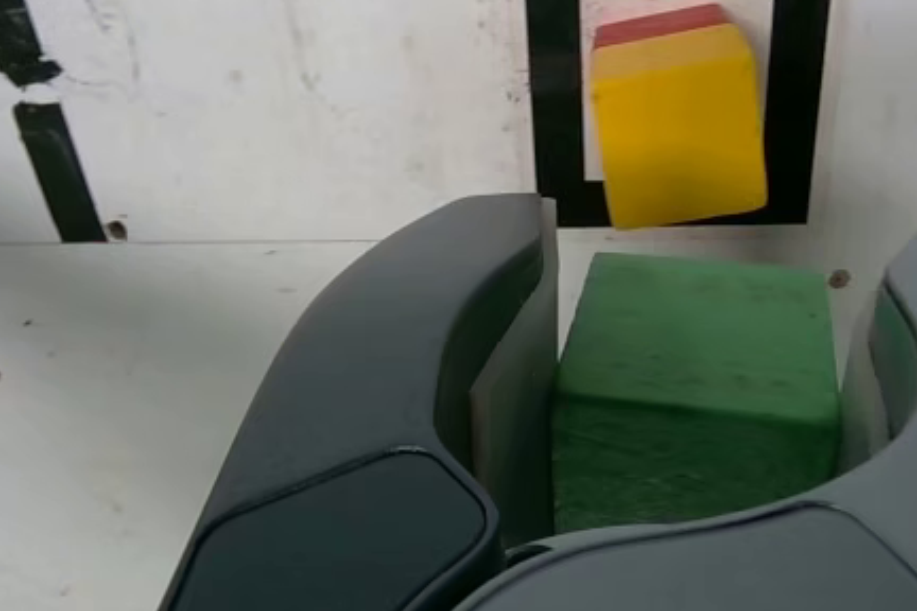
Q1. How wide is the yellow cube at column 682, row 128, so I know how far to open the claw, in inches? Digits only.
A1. 1.7

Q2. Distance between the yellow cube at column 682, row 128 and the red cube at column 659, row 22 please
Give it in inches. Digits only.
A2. 1.9

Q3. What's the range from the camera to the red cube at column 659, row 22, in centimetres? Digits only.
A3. 25.5

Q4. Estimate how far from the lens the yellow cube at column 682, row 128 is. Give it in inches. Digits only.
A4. 8.9

